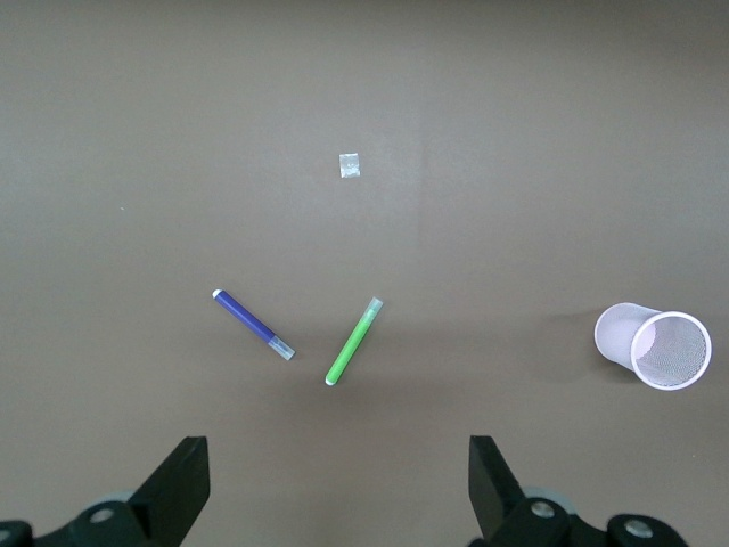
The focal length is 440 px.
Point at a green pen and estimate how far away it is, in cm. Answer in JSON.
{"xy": [354, 342], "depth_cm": 58.1}
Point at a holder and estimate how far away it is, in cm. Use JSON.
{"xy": [652, 344], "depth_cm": 56.1}
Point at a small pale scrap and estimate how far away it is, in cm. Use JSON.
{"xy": [352, 165], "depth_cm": 56.6}
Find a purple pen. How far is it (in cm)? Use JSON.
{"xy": [253, 323], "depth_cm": 58.2}
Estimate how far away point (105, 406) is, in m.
0.61
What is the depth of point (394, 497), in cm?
61.3
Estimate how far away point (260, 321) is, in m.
0.59
